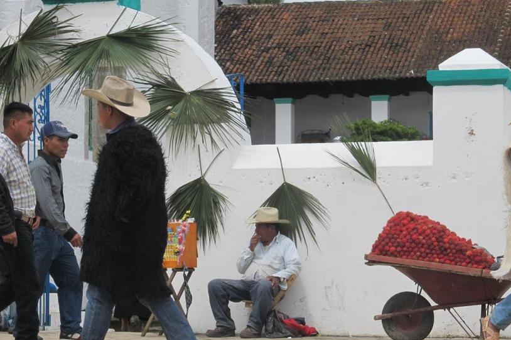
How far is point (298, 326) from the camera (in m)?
15.823
